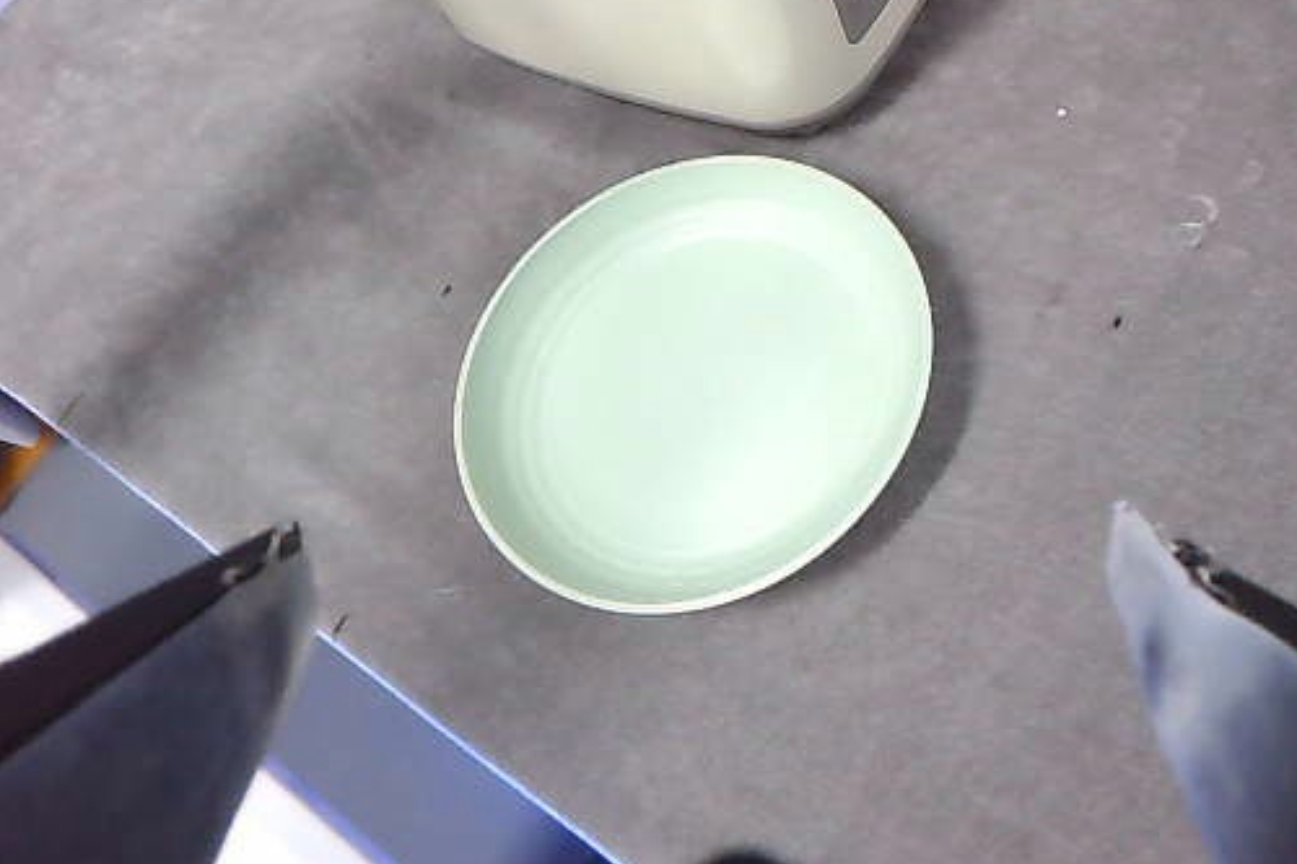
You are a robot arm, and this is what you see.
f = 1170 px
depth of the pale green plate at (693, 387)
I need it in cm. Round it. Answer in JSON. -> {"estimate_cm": 47}
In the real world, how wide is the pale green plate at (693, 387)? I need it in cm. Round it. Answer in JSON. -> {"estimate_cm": 20}
